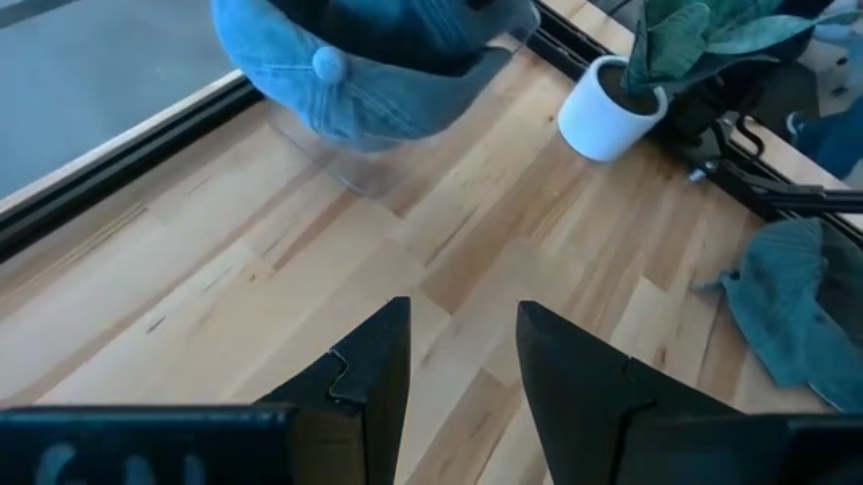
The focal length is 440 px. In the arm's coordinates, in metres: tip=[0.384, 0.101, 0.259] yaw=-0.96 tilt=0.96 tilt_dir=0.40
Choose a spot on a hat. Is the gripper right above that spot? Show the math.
Hat: pixel (364, 68)
Spot straight below the gripper: (349, 459)
Gap right in the picture ≈ -0.035 m (measured parallel to the ground, though from here the point appears right of the landing spot)
Gap up in the picture ≈ 0.159 m
Picture right, in the arm's axes = (cos(yaw), sin(yaw)) = (cos(-0.96), sin(-0.96)) = (0.574, -0.819)
Picture up, in the arm's axes = (-sin(yaw), cos(yaw)) = (0.819, 0.574)
Move = gap right × picture right + gap up × picture up = -0.035 × (0.574, -0.819) + 0.159 × (0.819, 0.574) = (0.110, 0.120) m
Target = tip + move = (0.384, 0.101) + (0.110, 0.120) = (0.494, 0.221) m
Length of the move = √(0.110² + 0.120²) = 0.163 m
Lined up (within 0.02 m)? 0.163 ≥ 0.02, so no
